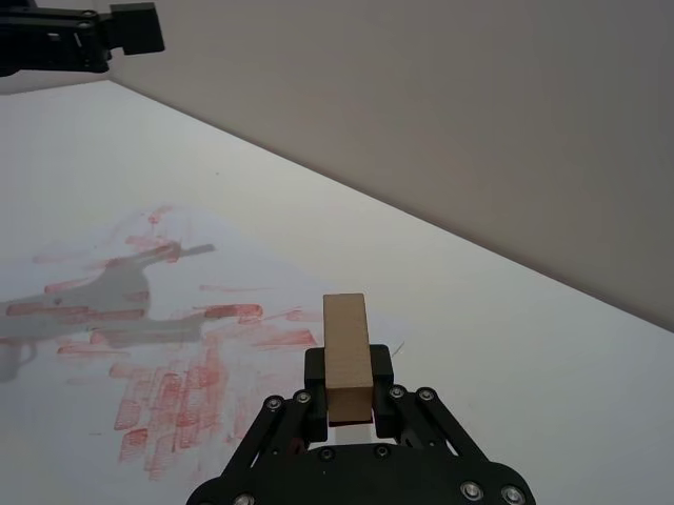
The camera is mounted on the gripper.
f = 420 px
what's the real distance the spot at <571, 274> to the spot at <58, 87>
31 inches

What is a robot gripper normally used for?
It is used to grasp and move objects.

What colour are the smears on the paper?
Faded red

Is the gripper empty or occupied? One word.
Occupied

